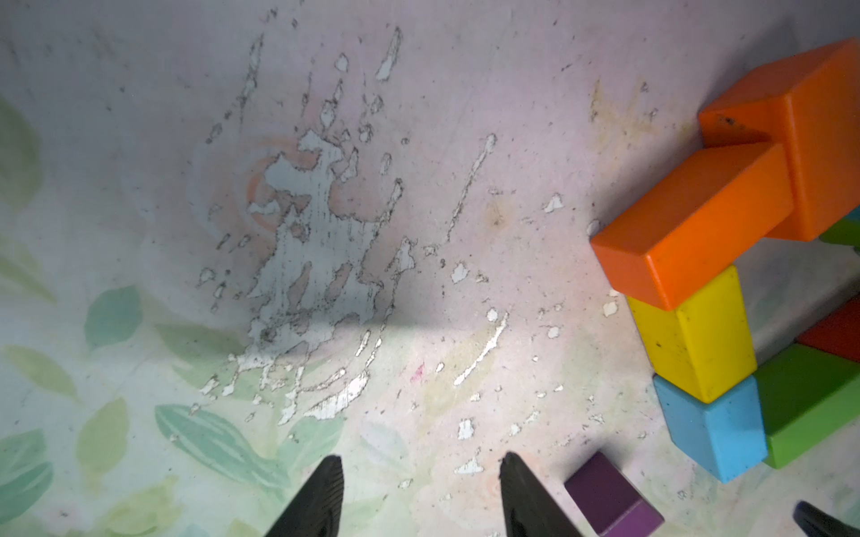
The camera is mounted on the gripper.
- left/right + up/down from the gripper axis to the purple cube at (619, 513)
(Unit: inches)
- Move 4 inches right and 3 inches down.
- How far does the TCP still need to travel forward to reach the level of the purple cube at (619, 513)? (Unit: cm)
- About 2 centimetres along the axis.
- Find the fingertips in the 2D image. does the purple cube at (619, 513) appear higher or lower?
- In the 2D image, the purple cube at (619, 513) appears lower than the fingertips.
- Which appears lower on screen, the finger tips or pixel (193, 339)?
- The finger tips are lower in the image.
